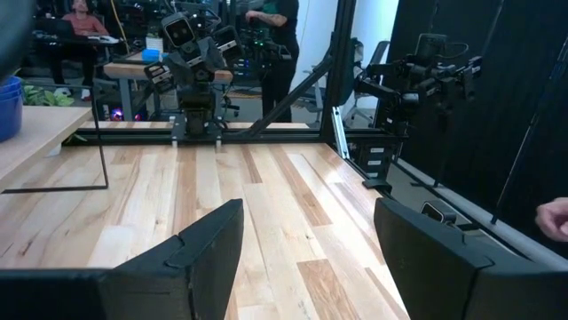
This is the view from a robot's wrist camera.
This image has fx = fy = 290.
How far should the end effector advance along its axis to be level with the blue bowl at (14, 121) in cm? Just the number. 23.4
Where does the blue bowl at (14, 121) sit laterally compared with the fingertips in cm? left: 33.0
